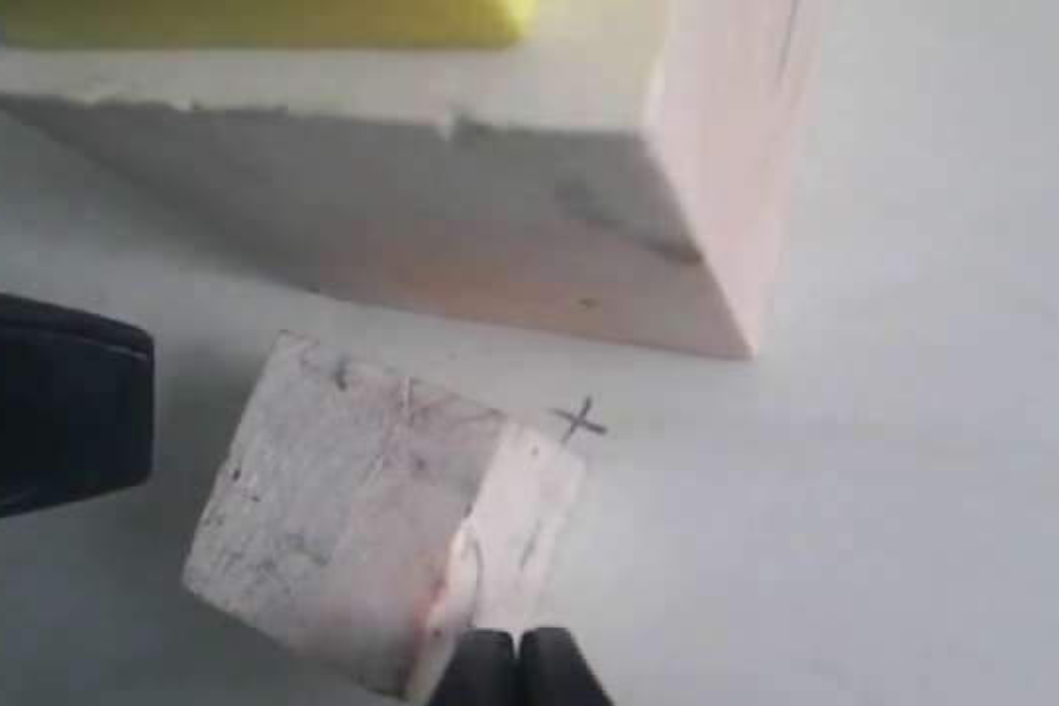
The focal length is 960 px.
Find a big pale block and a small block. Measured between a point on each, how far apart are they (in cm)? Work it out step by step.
Big pale block: at (583, 181), depth: about 9.2 cm
Small block: at (383, 518), depth: about 12.6 cm
Difference in the image plane: about 4.2 cm
Depth difference = 12.6 - 9.2 = 3.4 cm
Straight-line distance = sqrt(difference in the image plane^2 + depth difference^2) = sqrt(4.2^2 + 3.4^2) = 5.4 cm
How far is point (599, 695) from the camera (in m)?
0.098
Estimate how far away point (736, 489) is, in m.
0.150
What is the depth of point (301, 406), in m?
0.134
